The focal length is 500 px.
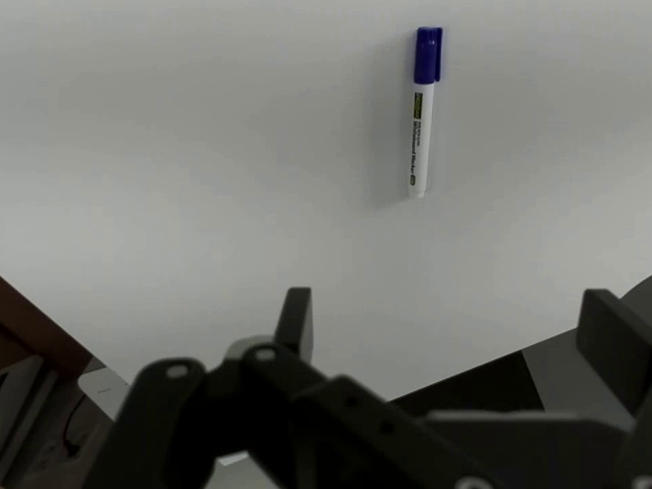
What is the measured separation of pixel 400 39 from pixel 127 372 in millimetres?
446

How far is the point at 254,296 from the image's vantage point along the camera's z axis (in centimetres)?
49.9

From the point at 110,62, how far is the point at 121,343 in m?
0.293

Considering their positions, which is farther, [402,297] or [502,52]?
[402,297]

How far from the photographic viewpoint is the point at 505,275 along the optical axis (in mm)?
467

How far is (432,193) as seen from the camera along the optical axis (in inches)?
16.85

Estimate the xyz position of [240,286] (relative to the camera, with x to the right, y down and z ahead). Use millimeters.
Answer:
(-83, 41, 493)

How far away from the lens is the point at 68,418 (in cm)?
141.7

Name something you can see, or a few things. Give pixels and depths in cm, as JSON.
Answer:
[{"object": "pen", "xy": [423, 112], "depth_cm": 37.8}]

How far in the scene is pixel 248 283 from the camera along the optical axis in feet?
1.609

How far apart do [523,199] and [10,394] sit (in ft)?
5.111

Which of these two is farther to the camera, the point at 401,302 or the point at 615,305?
the point at 401,302

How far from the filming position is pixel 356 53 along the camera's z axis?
0.372 metres

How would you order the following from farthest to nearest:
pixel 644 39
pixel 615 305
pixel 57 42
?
pixel 57 42
pixel 644 39
pixel 615 305

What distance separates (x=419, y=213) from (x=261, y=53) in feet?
0.607

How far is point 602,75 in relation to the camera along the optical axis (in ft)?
1.204

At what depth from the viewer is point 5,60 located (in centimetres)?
39.3

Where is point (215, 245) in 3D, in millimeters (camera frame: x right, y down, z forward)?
(-102, 1, 469)
